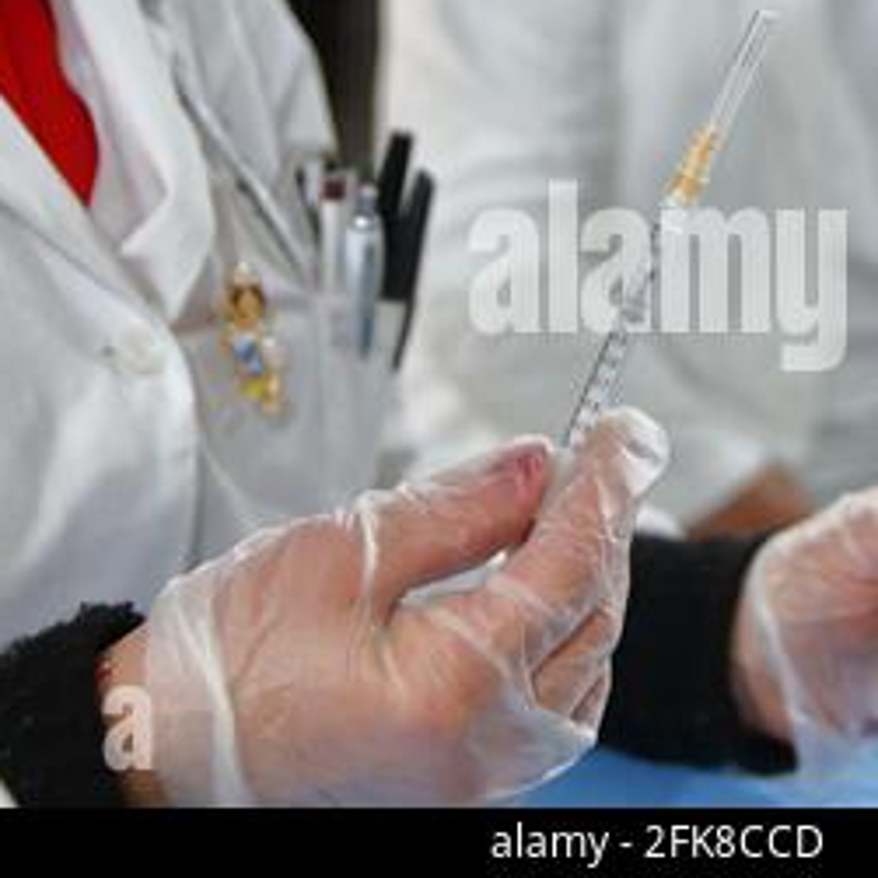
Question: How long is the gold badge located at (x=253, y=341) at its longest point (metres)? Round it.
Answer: 0.05 m

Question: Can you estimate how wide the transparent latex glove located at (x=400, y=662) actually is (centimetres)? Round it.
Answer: 8 cm

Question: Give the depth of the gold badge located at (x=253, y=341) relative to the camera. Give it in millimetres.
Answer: 946 mm

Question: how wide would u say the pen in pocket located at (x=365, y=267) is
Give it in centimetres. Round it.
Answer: 1 cm

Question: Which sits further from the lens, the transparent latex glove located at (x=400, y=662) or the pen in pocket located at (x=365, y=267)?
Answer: the pen in pocket

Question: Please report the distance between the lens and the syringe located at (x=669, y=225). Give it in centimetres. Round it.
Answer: 89 cm

